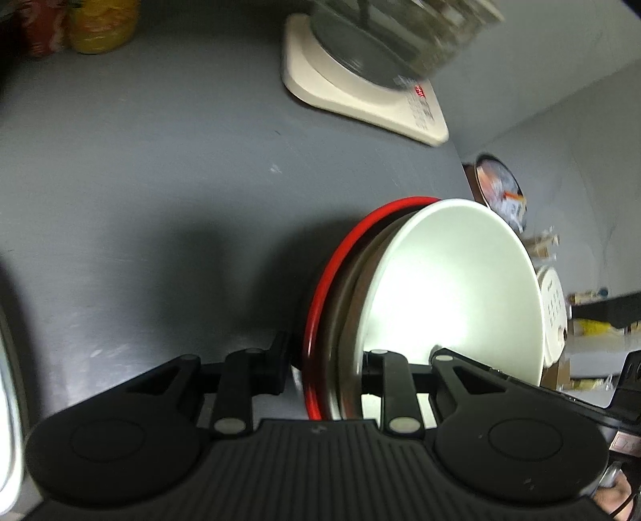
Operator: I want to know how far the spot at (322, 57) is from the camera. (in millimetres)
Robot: Approximately 235 millimetres
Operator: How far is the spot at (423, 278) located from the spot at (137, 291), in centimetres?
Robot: Approximately 19.1 centimetres
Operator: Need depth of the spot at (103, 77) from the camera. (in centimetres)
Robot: Approximately 18.1 centimetres
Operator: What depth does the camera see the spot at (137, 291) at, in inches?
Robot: Approximately 7.0 inches
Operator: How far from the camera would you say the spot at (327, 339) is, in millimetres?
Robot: Approximately 123 millimetres
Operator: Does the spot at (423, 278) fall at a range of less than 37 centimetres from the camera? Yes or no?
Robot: Yes
